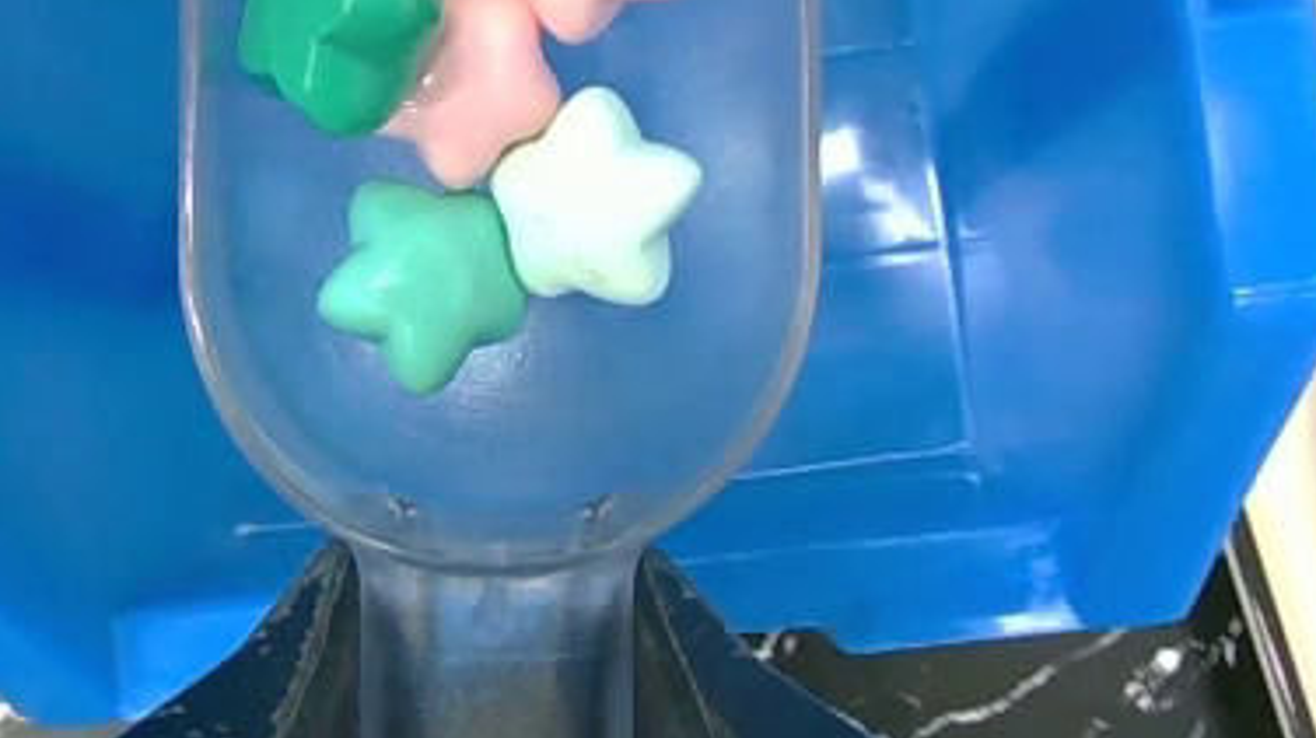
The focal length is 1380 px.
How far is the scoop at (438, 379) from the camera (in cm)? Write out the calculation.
Real span ≈ 5.1 cm
Edges: (204, 379), (789, 379)
Span in the image = 789 - 204 = 585 px
Depth = focal length × real span / span in the image = 1380 × 5.1 / 585 = 12.0 cm
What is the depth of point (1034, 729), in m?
0.356
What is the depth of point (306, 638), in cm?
11.3
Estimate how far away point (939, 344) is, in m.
0.222
